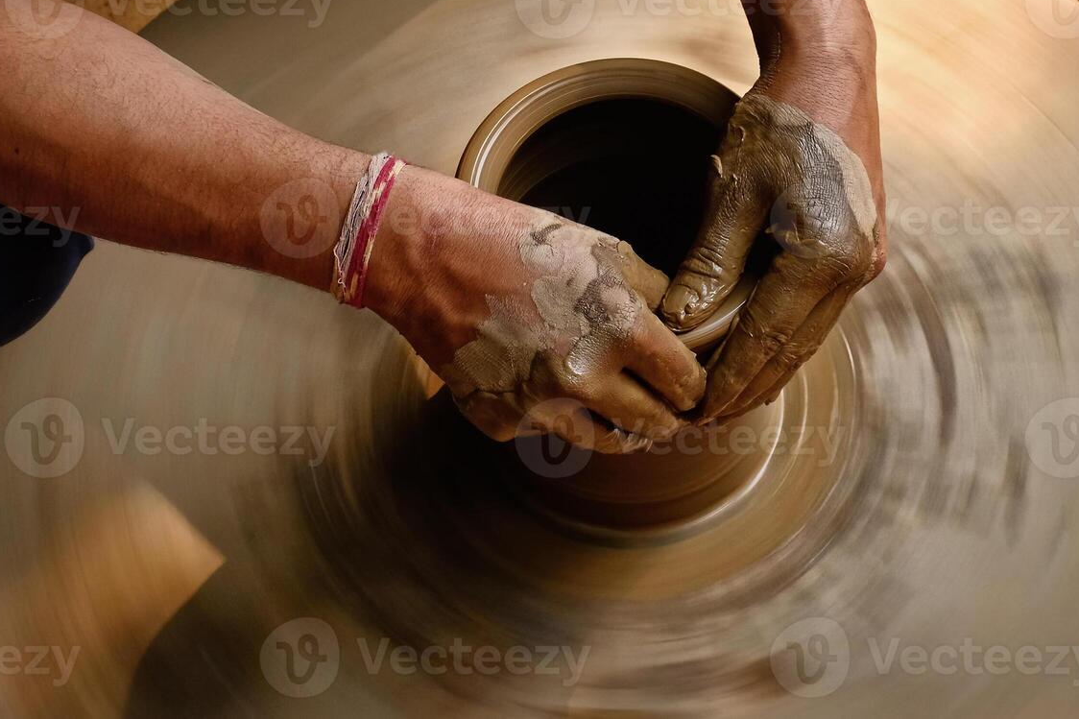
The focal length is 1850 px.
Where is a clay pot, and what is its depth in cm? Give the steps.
Position in the image: (645, 203)
Endpoints: (599, 63), (662, 533)
Apparent span = √((662 − 599)² + (533 − 63)²) = 474 px
True span ≈ 21.0 cm
Depth = focal length × true span ÷ apparent span = 1850 × 21.0 ÷ 474 = 82.0 cm
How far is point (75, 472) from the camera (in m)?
0.84
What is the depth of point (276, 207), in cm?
76.3
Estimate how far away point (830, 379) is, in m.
0.87
